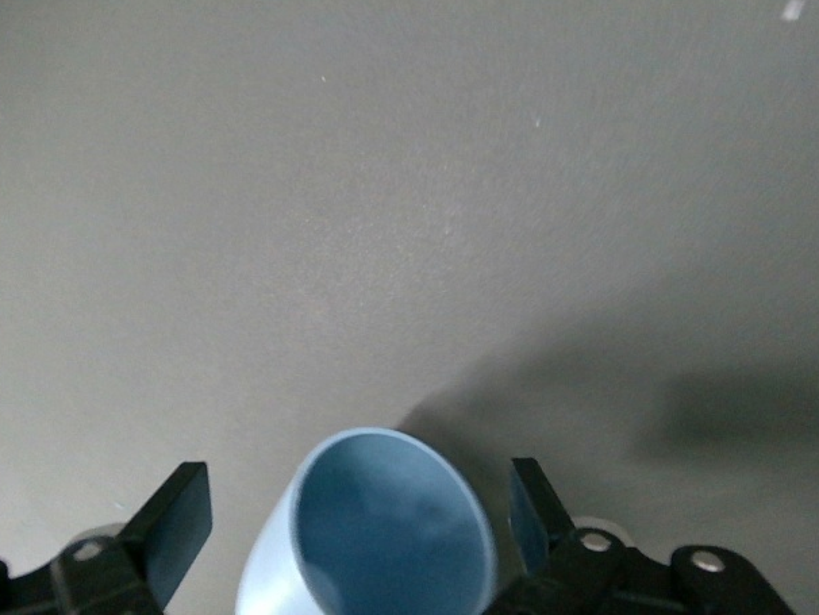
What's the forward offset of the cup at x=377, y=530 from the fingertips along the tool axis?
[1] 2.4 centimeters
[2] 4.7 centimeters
1
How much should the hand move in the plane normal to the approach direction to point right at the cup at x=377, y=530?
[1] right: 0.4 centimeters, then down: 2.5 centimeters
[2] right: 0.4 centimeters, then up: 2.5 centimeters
1
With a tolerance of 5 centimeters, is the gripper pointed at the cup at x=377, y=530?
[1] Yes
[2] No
1
